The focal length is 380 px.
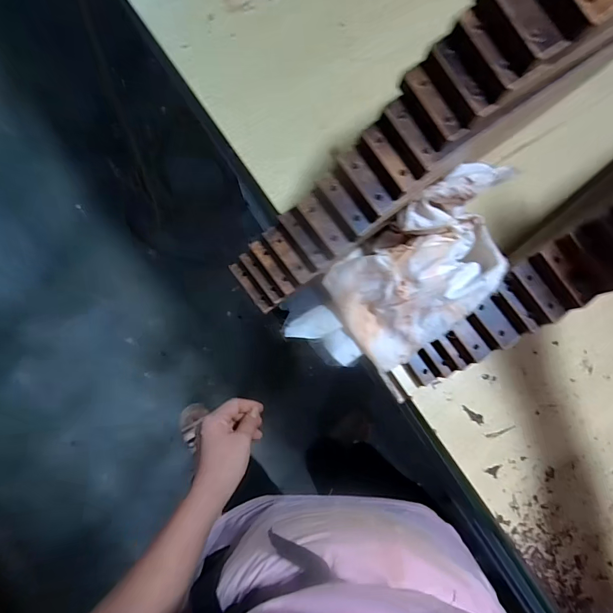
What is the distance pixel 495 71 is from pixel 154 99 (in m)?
1.21

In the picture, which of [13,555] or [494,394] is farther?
[13,555]

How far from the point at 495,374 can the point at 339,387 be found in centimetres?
79.4

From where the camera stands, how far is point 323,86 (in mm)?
458

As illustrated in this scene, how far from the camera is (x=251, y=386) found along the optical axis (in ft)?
3.96

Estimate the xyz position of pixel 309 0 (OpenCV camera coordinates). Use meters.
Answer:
(0.005, -0.366, 0.474)

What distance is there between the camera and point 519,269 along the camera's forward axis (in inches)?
12.91

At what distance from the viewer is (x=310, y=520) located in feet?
1.19

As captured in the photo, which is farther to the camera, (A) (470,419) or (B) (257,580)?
(A) (470,419)

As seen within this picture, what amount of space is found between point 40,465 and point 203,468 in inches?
40.77

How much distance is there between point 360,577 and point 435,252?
287 millimetres

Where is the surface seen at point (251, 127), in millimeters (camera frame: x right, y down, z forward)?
(-60, -201, 446)

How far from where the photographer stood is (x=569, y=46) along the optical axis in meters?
0.23

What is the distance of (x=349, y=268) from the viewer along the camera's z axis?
1.272ft

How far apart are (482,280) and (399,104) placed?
0.16 m

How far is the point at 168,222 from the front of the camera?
1.24 meters

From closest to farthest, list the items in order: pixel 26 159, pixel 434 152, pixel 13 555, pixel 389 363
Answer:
pixel 434 152, pixel 389 363, pixel 13 555, pixel 26 159

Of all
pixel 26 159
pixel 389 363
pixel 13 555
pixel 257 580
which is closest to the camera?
pixel 257 580

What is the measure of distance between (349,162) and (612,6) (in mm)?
182

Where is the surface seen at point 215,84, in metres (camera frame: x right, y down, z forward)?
(-0.100, -0.250, 0.450)

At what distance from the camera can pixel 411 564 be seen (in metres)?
0.32

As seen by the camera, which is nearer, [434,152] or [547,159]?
[434,152]

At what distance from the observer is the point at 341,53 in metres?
0.46
